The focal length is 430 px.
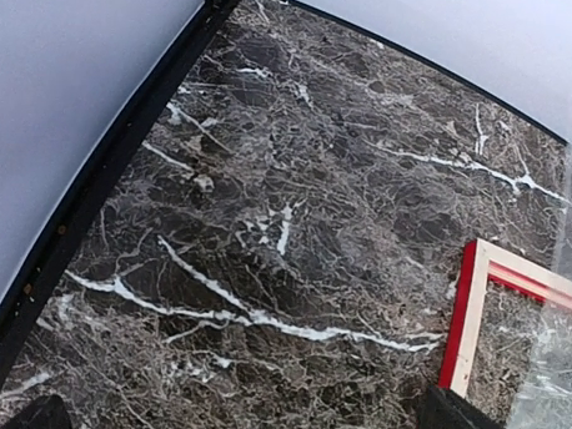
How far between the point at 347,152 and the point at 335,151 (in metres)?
0.011

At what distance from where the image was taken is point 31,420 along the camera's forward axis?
7.2cm

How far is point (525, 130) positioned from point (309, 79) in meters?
0.260

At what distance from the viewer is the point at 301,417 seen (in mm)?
272

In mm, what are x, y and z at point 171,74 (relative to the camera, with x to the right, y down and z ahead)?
(-101, -126, 360)

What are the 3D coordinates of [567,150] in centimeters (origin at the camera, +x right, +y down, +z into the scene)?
(34.7, -7.3, 44.5)

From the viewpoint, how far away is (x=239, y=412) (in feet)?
0.868

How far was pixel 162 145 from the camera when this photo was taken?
1.077 feet

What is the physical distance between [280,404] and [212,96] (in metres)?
0.253

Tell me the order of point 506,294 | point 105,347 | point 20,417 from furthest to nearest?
point 506,294, point 105,347, point 20,417

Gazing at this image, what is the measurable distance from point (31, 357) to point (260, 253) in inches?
7.09

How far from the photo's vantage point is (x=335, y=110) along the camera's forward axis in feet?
1.246

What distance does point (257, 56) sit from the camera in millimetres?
386

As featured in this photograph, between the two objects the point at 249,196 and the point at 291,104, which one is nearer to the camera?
the point at 249,196

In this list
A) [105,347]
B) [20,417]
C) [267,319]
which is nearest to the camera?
[20,417]

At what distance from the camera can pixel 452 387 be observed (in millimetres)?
281

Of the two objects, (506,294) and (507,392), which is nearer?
(507,392)

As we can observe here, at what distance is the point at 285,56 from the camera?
0.393 metres

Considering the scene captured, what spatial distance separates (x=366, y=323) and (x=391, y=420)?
0.250ft

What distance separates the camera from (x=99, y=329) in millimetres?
264

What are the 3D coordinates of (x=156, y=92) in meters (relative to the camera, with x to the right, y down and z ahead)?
(-0.112, -0.107, 0.353)

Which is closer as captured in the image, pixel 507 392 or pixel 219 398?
pixel 219 398

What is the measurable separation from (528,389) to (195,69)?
1.357 feet
